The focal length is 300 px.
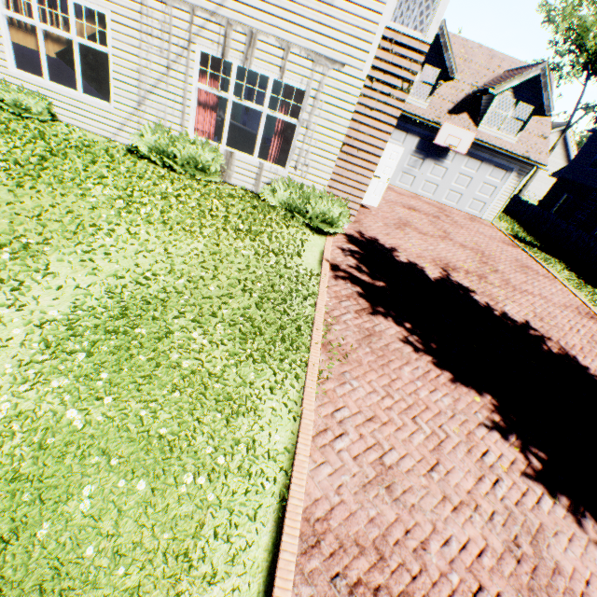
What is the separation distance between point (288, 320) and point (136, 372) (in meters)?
2.61

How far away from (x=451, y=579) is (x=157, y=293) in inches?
224

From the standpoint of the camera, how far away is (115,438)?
136 inches

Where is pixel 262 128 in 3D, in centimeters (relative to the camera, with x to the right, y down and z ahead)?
(-95, -449, 788)

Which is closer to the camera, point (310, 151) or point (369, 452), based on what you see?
point (369, 452)

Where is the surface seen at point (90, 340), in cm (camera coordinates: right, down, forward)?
(-294, 60, 420)

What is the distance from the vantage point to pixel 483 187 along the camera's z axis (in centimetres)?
1673

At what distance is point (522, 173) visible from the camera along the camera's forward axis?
52.7ft

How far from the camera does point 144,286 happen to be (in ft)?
17.1

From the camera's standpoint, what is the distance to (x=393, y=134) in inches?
632

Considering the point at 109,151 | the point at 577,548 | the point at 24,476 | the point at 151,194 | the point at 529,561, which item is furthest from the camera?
the point at 109,151

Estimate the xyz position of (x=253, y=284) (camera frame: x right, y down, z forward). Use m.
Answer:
(-0.92, -0.30, 6.10)

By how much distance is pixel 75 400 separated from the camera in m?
3.59

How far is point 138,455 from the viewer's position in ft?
11.0

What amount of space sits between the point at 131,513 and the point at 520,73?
2061cm

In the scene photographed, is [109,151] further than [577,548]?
Yes

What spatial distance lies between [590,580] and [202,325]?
6370 millimetres

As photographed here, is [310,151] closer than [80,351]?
No

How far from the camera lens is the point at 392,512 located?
3785 millimetres

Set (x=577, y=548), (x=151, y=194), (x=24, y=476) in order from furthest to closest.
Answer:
1. (x=151, y=194)
2. (x=577, y=548)
3. (x=24, y=476)

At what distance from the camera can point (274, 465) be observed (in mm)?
3818

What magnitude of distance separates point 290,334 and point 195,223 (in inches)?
136

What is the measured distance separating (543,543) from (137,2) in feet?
41.4
